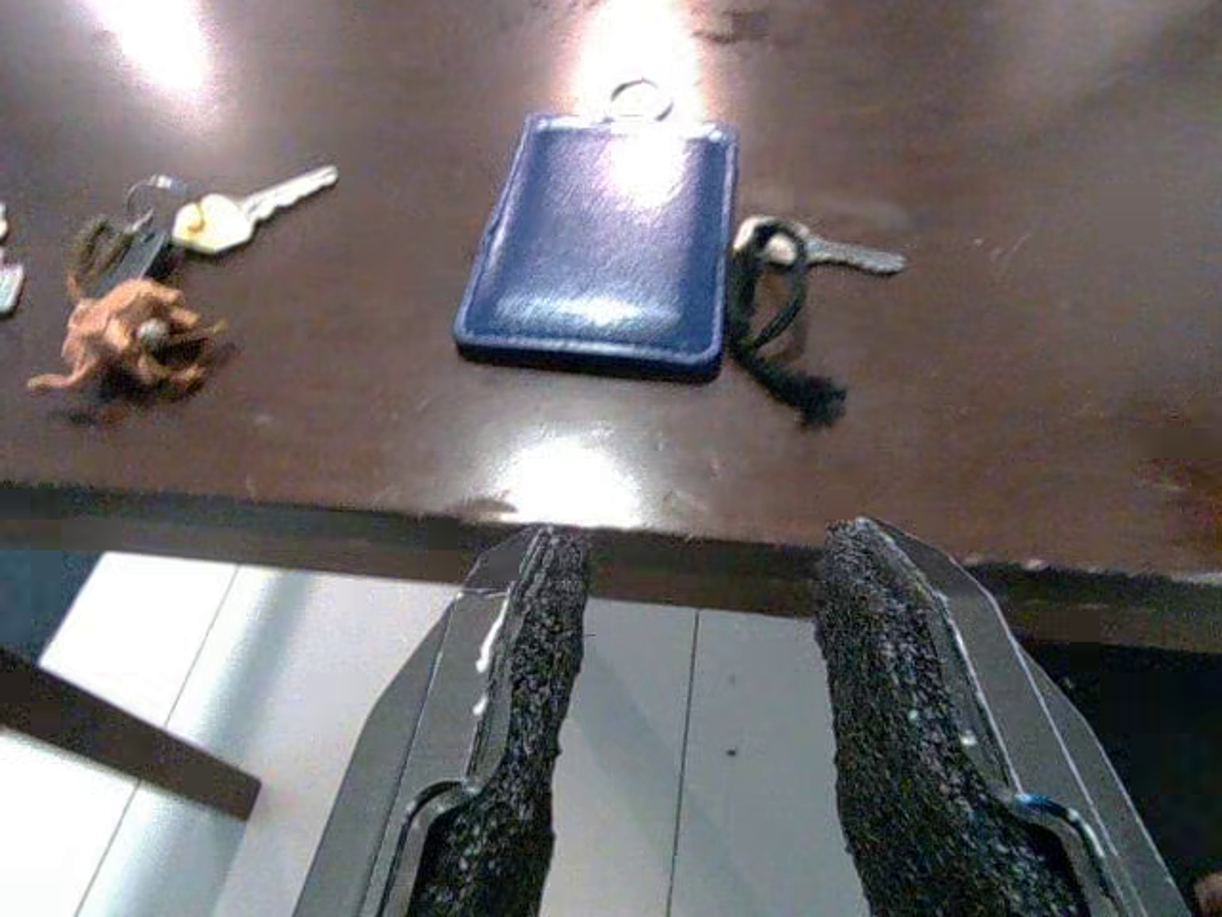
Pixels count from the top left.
Question: Tell me if the pouch @ (602, 239) is wider than 10 cm. Reply YES or NO.
Answer: NO

Question: Find the distance between the pouch @ (602, 239) and the camera.
Answer: I'd say 21.8 cm.

